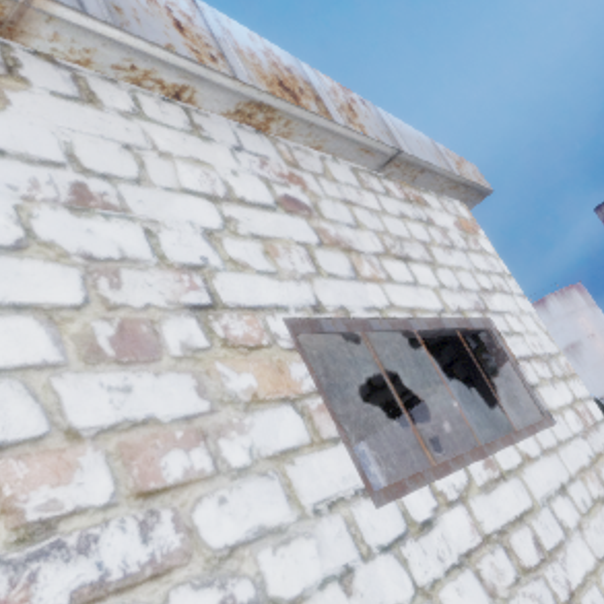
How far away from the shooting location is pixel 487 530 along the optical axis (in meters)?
3.65

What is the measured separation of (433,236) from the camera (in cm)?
593

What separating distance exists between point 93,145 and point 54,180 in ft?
1.32

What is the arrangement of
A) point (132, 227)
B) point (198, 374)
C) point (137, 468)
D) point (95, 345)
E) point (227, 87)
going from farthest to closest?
point (227, 87) → point (132, 227) → point (198, 374) → point (95, 345) → point (137, 468)

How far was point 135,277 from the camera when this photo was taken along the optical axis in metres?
2.86

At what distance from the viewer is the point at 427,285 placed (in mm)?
5121

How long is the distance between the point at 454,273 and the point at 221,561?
3934mm

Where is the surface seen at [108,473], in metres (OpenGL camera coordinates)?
(-0.62, -0.55, -2.24)

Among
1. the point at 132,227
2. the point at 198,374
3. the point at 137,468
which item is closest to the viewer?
the point at 137,468

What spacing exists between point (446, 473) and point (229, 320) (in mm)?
1578

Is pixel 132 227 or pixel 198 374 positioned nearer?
pixel 198 374

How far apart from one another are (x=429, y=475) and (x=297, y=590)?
1.33 m

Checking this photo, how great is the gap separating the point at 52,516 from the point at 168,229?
152cm

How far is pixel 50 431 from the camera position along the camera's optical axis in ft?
7.16

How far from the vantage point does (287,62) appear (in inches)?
193

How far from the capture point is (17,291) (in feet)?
7.88

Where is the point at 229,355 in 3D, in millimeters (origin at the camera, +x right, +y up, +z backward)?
(-307, -229, -2990)

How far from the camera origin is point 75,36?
331 cm

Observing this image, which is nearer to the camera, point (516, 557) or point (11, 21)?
point (11, 21)

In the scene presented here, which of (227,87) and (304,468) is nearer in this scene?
(304,468)

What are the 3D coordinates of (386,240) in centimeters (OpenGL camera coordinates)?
(67, 49, -506)

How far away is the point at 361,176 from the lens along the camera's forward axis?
18.0 ft

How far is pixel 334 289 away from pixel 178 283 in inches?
49.1
